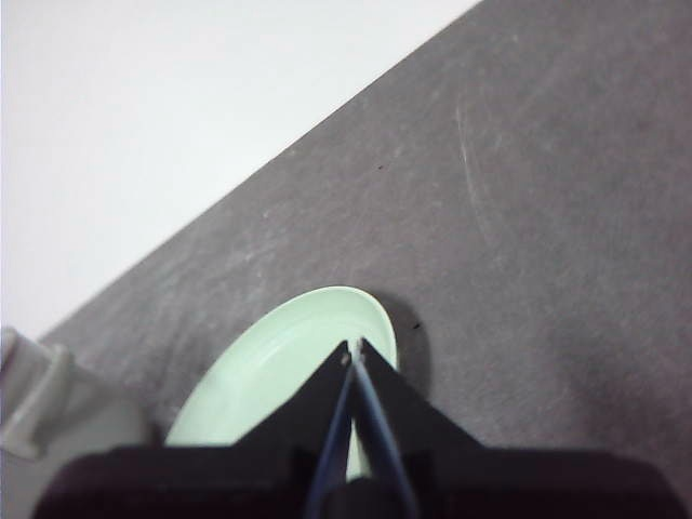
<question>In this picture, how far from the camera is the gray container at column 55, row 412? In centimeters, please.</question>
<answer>29.9cm.</answer>
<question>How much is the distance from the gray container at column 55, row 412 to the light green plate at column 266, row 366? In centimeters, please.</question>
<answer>13.8cm.</answer>
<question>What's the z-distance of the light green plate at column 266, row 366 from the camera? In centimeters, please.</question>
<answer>37.5cm.</answer>
